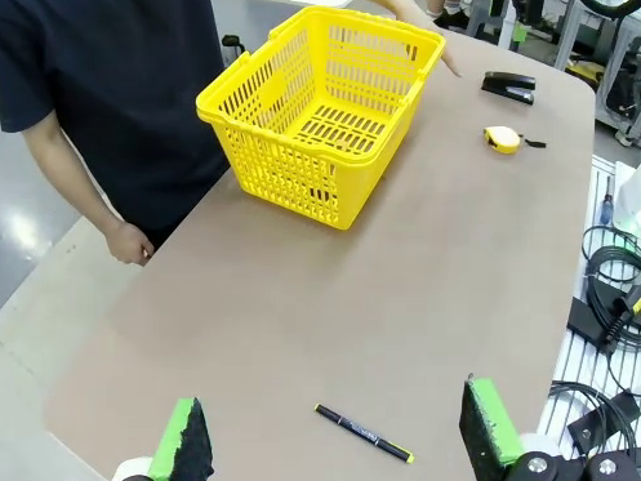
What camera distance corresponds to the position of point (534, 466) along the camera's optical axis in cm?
8.9

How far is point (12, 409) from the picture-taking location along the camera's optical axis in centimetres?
133.0

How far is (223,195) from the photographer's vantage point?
744 mm

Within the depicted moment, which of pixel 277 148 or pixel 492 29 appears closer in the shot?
pixel 277 148

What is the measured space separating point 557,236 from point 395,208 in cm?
27.9

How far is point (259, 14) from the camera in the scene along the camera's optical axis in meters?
2.782

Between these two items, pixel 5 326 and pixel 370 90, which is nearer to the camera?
pixel 370 90

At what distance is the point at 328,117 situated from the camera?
33.48 inches

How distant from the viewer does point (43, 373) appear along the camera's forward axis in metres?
1.417

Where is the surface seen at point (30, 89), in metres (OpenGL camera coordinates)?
(-0.410, 0.220, -0.552)

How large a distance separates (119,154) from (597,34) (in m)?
2.925

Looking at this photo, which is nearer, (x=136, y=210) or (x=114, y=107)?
(x=114, y=107)

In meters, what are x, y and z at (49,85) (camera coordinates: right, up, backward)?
(-0.400, 0.235, -0.589)

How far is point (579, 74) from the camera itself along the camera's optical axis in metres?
2.229

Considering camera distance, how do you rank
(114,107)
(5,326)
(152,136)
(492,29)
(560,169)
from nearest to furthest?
1. (114,107)
2. (152,136)
3. (560,169)
4. (5,326)
5. (492,29)

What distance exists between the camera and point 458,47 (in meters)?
1.032

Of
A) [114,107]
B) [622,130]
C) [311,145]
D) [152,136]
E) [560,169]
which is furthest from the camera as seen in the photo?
[622,130]

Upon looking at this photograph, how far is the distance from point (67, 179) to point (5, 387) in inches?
47.05

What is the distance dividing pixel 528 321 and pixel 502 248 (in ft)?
0.420

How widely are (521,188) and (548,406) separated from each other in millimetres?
375

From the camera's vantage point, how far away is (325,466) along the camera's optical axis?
50.5 cm

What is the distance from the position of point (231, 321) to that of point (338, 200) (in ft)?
0.711

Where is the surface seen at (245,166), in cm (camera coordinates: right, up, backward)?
(-10.7, 10.6, -65.8)
